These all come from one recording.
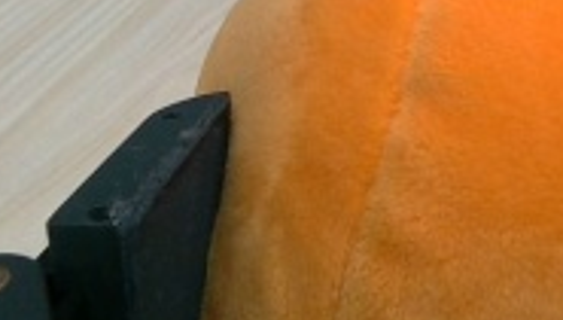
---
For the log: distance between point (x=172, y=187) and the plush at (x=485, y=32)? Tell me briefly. Straight-line distance, point (x=172, y=187) to the plush at (x=485, y=32): 1.6 in.
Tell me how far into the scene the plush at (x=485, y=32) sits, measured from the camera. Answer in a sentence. The estimated depth of the plush at (x=485, y=32) from the camera is 2.9 in.
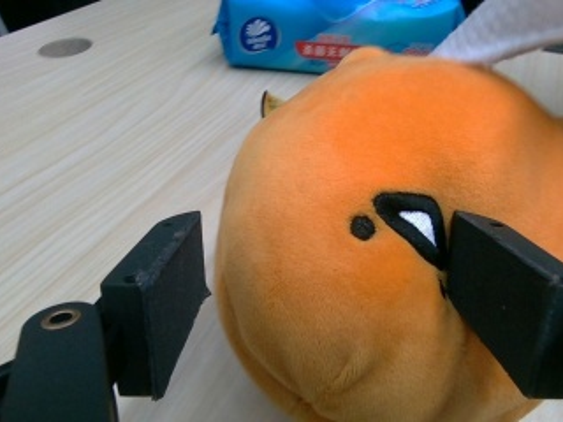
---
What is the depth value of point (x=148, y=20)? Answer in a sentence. Along the camera's viewing axis, point (x=148, y=20) is 17.1 in out.
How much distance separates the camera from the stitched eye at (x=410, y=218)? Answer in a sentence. The z-distance from the camera to the stitched eye at (x=410, y=218) is 3.4 in.
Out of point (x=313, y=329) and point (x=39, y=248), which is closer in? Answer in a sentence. Comparing how far point (x=313, y=329) and point (x=39, y=248) are from the camera, the nearer is point (x=313, y=329).
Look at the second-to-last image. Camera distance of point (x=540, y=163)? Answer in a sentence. The distance from the camera to point (x=540, y=163) is 2.8 in.
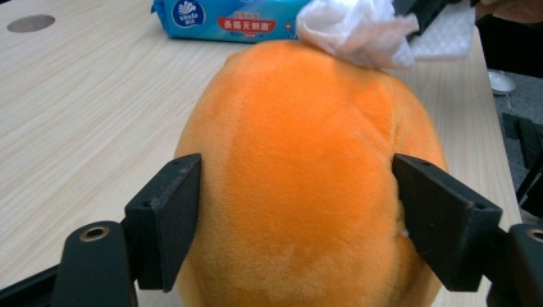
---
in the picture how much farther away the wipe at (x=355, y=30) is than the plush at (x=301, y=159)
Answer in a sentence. The depth of the wipe at (x=355, y=30) exceeds that of the plush at (x=301, y=159) by 0.8 in.
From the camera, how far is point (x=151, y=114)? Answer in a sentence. The range from the camera to point (x=151, y=114) is 9.3 in.
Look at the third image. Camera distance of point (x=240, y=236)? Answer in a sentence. The estimated depth of point (x=240, y=236) from the camera is 3.0 in.
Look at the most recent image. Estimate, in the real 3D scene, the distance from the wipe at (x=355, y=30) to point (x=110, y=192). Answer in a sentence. A straight line from the wipe at (x=355, y=30) to point (x=110, y=192) would be 6.9 in long.
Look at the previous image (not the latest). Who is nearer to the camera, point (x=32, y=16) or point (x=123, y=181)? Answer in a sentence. Looking at point (x=32, y=16) and point (x=123, y=181), the camera sits closer to point (x=123, y=181).
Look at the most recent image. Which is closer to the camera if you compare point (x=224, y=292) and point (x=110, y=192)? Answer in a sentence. Between point (x=224, y=292) and point (x=110, y=192), the one that comes first in depth is point (x=224, y=292).
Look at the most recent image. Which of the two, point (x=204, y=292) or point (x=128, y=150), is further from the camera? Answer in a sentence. Out of point (x=204, y=292) and point (x=128, y=150), the one further from the camera is point (x=128, y=150).
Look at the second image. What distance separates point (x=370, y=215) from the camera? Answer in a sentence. Seen from the camera, point (x=370, y=215) lies at a depth of 3.3 in.
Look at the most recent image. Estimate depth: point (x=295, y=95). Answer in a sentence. Along the camera's viewing axis, point (x=295, y=95) is 3.4 in out.
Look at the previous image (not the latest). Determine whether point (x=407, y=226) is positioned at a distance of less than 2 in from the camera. no
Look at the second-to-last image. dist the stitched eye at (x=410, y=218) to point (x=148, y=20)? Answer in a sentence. The distance from the stitched eye at (x=410, y=218) to point (x=148, y=20) is 17.6 in.
